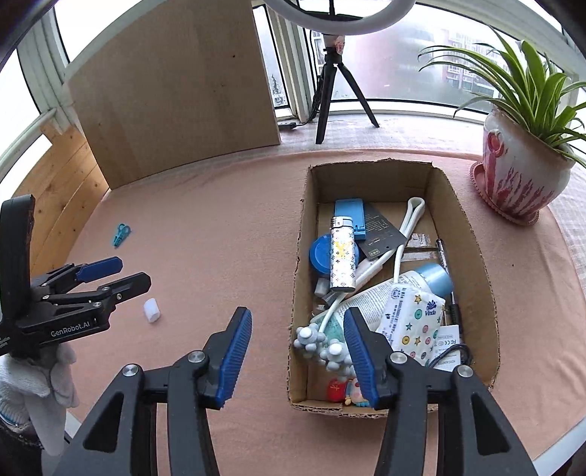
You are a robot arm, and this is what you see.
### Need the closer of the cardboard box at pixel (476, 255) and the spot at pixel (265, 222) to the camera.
the cardboard box at pixel (476, 255)

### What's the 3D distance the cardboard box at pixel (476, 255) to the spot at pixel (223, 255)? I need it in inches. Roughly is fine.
12 in

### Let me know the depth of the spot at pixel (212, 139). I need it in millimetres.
451 mm

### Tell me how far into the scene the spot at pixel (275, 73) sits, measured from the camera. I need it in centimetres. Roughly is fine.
45 cm

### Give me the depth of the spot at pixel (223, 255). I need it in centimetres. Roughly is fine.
30 cm

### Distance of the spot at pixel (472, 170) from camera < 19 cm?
no

